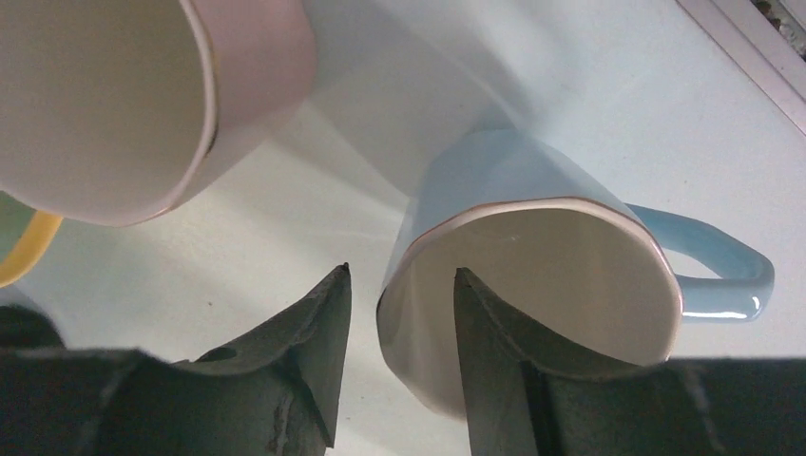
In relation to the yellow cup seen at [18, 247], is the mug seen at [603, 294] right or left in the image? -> right
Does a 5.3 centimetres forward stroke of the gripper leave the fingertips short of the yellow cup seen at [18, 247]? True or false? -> false
